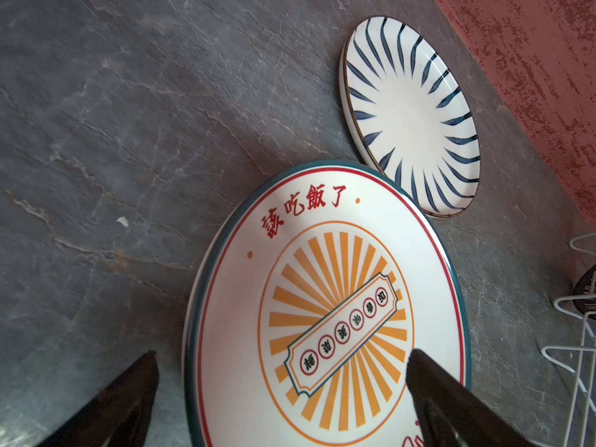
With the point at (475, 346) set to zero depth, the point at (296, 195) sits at -0.11 metres.
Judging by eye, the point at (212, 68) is 0.17 metres from the camera.
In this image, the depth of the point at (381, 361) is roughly 0.17 metres.
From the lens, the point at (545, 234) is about 0.40 metres away.
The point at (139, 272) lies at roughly 0.13 metres from the camera.
